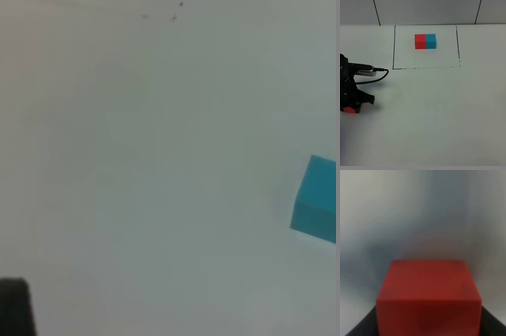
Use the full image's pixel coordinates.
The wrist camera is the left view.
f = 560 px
the blue cube near (327, 197) distance from lens (m): 0.40
L/R of the blue cube near (327, 197) w.r.t. gripper: right
